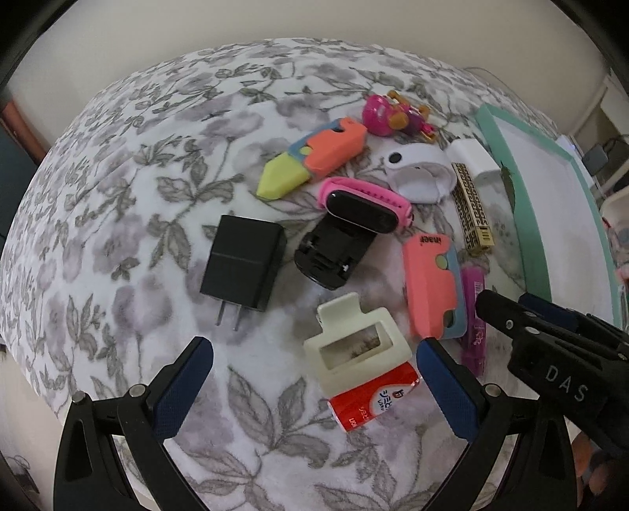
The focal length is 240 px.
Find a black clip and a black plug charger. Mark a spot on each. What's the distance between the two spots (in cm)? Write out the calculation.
Black clip: pixel (330, 250), depth ≈ 13.5 cm
Black plug charger: pixel (247, 247), depth ≈ 13.7 cm
Offset across the image ≈ 4.8 cm
Depth offset = 13.7 − 13.5 = 0.2 cm
Distance = √(offset across the image² + depth offset²) = √(4.8² + 0.2²) = 4.8 cm
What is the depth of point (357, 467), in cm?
11.8
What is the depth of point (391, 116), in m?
0.18
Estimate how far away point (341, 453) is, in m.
0.12
